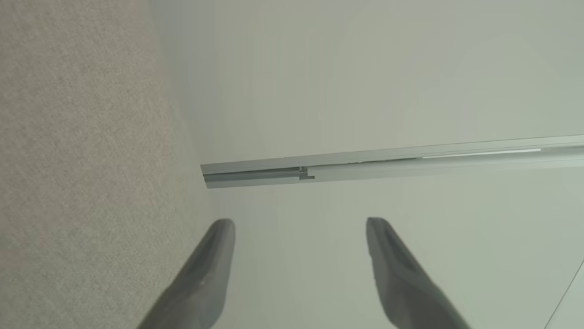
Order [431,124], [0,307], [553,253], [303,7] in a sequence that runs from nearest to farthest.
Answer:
[0,307]
[303,7]
[431,124]
[553,253]

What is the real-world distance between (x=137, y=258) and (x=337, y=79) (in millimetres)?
485

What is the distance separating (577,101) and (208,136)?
2.344ft

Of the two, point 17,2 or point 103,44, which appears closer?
point 17,2

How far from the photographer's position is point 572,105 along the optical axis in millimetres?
586

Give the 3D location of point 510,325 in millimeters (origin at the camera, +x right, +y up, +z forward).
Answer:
(681, -502, 958)

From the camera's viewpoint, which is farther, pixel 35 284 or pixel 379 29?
pixel 379 29

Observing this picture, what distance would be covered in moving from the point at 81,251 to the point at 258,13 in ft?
1.597

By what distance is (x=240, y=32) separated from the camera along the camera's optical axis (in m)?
0.576

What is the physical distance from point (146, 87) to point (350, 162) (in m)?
0.508

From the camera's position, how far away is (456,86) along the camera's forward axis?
0.604 metres

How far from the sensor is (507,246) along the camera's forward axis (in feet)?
2.604

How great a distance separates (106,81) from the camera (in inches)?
8.73

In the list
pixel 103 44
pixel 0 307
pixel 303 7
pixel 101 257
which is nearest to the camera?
pixel 0 307

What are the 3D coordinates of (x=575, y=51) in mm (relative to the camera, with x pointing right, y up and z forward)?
(483, 193, 532)

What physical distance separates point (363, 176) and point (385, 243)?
2.135 ft

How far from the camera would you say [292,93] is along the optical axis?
0.633m

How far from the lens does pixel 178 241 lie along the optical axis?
11.96 inches

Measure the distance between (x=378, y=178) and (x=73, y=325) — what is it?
63.5cm

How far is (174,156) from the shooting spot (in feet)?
1.070

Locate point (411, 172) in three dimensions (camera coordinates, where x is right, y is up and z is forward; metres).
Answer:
(0.262, -0.016, 0.706)

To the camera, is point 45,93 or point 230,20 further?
point 230,20

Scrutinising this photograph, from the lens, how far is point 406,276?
0.077 metres
